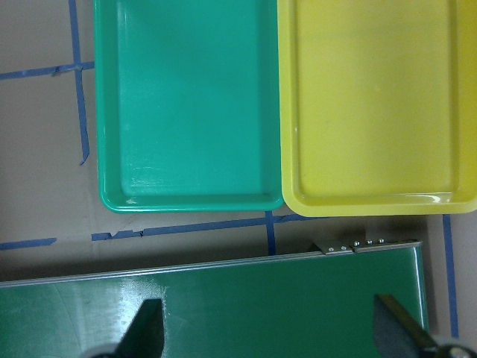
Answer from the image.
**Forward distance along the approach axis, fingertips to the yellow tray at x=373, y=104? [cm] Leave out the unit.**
31.8

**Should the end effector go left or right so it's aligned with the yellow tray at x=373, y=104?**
right

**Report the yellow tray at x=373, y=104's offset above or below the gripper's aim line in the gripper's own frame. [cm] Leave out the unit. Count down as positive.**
-12.2

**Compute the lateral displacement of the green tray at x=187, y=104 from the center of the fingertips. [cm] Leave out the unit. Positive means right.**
-8.5

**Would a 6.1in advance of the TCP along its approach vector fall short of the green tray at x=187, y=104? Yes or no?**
yes

